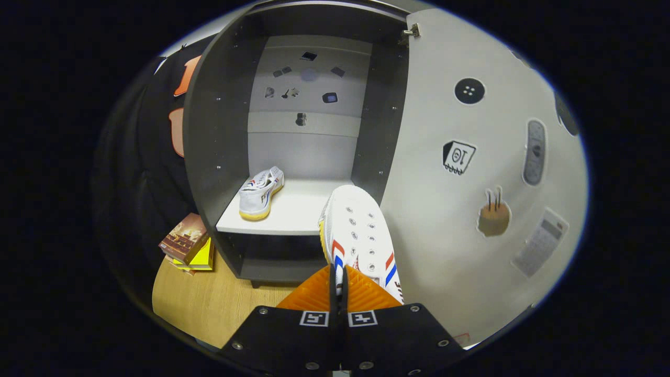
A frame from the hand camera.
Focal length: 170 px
Input: Depth check: which is nearer the camera, the point at (352, 274) or the point at (395, 215)?
Output: The point at (352, 274).
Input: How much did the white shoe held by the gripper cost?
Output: Can't tell from the photo.
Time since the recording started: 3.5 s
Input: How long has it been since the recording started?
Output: 3.5 seconds
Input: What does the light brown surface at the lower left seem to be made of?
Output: It seems to be made of wood or a wood-look material.
Input: am i right that the door at (471, 172) is further from camera than the cabinet at (209, 146)
Output: No.
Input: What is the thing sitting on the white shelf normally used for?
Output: It is a shoe, normally worn on the foot to protect it when walking or exercising.
